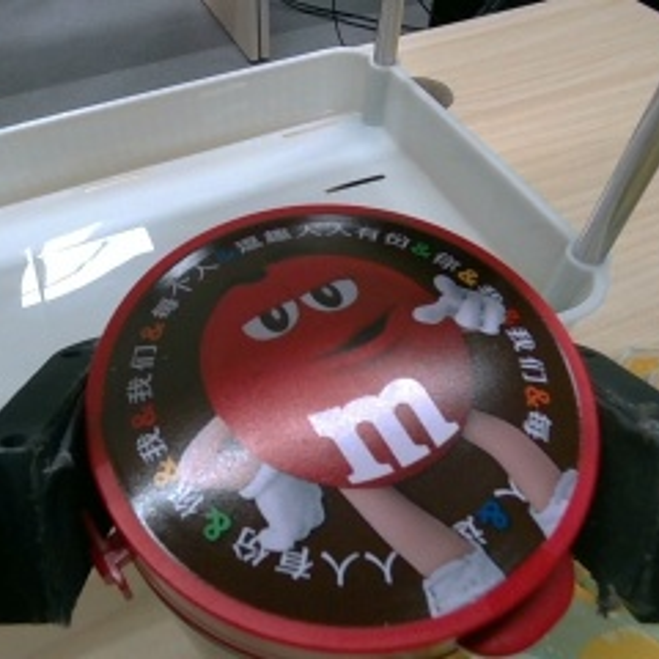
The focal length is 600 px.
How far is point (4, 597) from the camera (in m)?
0.072
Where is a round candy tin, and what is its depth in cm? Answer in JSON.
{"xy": [341, 407], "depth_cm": 7.7}
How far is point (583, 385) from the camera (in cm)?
7.9
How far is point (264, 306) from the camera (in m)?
0.087
